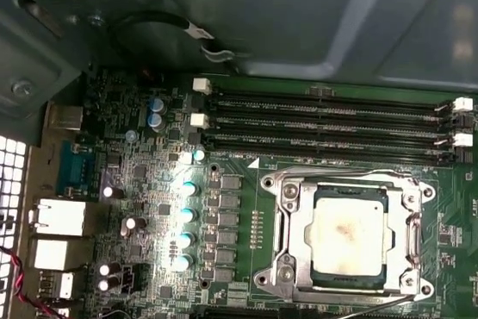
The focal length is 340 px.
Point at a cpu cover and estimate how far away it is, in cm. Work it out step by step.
Location: (293, 230)
Edge pixels: (274, 234), (421, 239)
Size in pixels = sqrt((421 - 274)^2 + (239 - 234)^2) = 147 px
Real size ≈ 8.3 cm
Distance from the camera = focal length * real size / size in pixels = 340 * 8.3 / 147 = 19.2 cm
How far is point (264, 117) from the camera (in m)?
0.199
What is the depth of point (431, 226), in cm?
19.9
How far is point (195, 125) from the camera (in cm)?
18.4
